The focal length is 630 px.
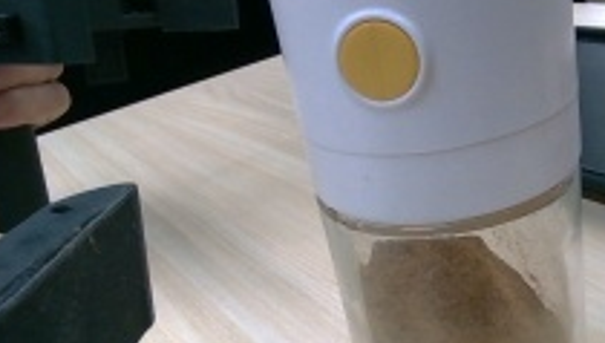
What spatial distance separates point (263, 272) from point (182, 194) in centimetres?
12.0

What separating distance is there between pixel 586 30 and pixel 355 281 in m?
0.433

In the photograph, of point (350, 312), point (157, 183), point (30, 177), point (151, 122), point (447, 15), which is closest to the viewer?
point (447, 15)

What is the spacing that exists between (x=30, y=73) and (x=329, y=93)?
0.697ft

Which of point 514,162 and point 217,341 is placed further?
point 217,341

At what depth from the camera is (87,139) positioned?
541mm

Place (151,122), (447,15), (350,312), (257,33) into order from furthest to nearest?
(257,33) > (151,122) > (350,312) > (447,15)

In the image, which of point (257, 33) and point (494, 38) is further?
point (257, 33)

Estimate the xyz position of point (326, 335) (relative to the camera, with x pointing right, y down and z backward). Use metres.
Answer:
(0.010, 0.063, -0.243)

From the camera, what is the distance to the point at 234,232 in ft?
1.106

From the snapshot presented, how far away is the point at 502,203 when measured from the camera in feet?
0.413

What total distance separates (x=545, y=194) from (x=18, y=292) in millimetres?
99

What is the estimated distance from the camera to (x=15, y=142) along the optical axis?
0.310m

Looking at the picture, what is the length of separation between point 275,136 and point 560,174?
0.333 metres

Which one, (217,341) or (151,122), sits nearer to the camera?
(217,341)

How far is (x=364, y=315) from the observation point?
0.153 m

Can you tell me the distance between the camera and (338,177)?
5.39 inches

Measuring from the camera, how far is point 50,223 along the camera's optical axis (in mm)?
89

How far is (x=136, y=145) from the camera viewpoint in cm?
49.9

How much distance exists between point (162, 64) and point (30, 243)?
54.07 inches

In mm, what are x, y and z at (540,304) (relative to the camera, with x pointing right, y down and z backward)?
(55, 31, -140)

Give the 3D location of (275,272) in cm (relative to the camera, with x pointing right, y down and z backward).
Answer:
(-1.1, 4.6, -29.3)

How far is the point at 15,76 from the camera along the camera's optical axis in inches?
11.57
